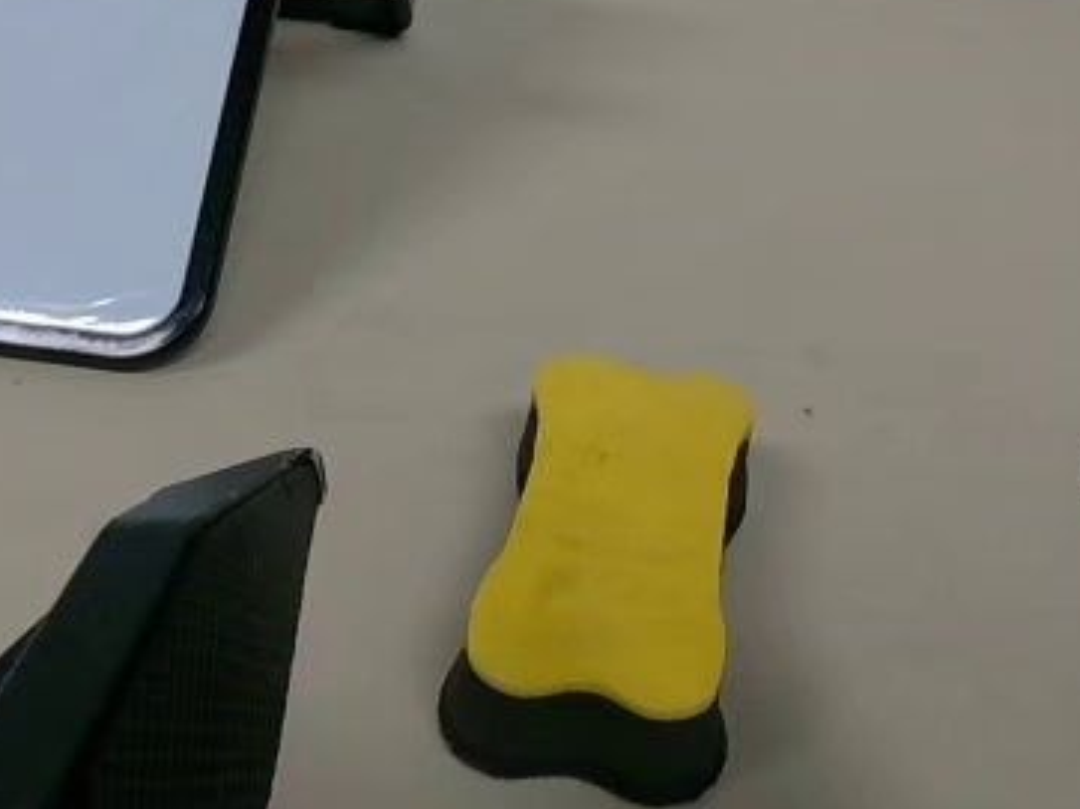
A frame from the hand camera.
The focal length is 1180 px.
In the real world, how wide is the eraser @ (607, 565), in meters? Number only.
0.034
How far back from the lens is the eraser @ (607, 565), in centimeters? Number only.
17.6
